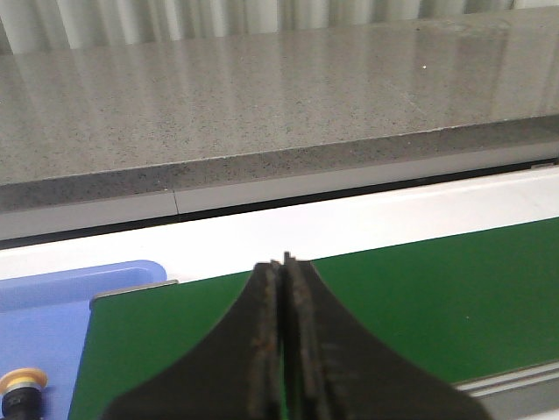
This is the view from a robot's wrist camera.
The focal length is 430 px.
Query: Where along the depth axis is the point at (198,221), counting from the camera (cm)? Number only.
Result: 60.7
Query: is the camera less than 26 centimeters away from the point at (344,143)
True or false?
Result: false
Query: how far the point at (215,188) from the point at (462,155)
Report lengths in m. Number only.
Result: 0.366
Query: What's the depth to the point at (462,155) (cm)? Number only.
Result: 63.7
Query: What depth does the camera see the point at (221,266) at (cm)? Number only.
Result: 53.0
